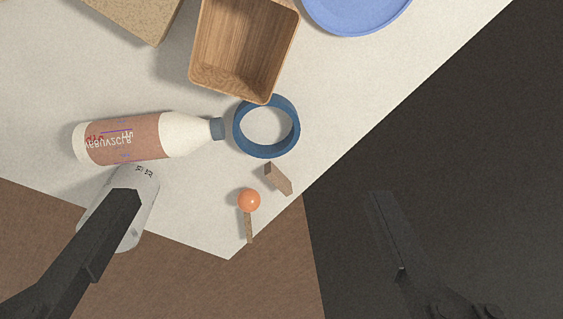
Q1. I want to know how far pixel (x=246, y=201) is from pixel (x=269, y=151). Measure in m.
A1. 0.092

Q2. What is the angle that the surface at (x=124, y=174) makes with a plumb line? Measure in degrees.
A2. 0

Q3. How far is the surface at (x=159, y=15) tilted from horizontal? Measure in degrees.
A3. 0

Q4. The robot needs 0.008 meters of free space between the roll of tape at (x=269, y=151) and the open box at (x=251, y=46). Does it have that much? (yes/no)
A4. yes

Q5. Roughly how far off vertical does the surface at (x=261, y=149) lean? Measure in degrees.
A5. 0

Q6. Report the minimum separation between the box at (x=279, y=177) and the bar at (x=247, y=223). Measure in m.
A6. 0.074

